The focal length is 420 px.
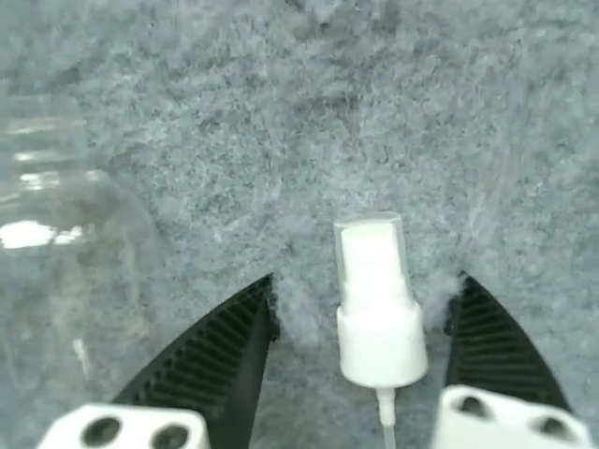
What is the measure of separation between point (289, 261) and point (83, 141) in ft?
0.21

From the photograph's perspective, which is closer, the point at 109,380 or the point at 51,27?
the point at 51,27

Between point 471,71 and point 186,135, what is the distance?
0.08 m

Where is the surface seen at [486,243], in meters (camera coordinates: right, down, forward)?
(0.052, 0.006, 0.118)

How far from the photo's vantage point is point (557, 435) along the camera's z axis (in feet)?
0.21

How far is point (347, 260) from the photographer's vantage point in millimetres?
108

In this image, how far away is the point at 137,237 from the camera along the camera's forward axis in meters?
0.12

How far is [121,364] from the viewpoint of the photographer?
12.5 centimetres

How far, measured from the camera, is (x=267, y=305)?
0.389 ft

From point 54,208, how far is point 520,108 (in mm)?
127

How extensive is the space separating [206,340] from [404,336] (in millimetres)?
49

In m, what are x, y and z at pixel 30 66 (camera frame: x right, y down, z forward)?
(-0.069, -0.040, 0.108)

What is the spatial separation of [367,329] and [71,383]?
9.0 cm

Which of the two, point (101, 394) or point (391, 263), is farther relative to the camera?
point (101, 394)

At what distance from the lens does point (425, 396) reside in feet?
0.42

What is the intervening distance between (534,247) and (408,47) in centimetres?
6.5

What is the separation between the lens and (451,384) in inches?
3.14

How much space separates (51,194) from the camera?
11.5cm

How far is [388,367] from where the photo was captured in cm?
10.5

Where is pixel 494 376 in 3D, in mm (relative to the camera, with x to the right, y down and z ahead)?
(37, 29, 79)
